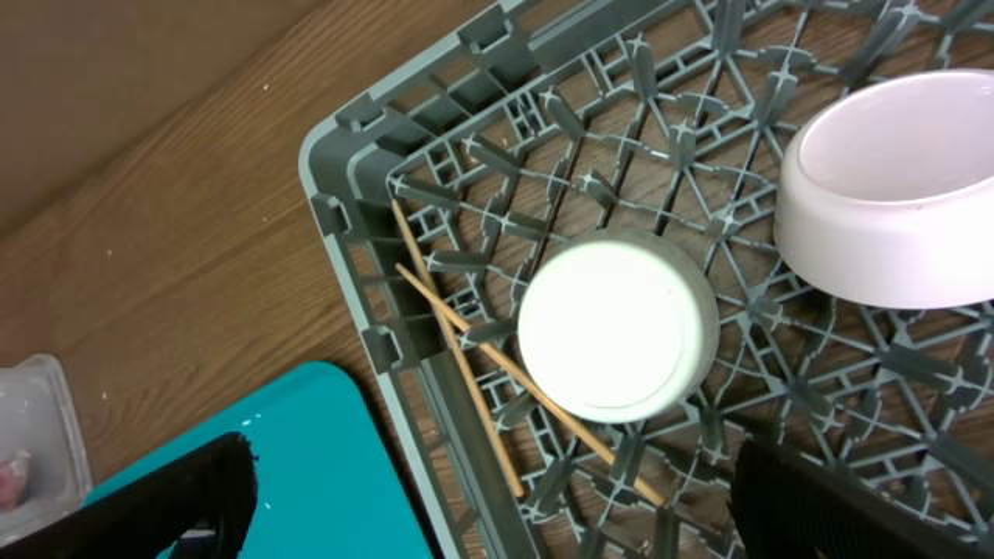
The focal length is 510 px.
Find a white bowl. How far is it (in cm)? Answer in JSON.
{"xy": [886, 196], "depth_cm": 20.8}
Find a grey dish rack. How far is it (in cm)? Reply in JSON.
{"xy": [595, 114], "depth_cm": 35.8}
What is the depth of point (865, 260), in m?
0.214
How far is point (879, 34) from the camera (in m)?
0.256
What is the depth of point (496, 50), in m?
0.310
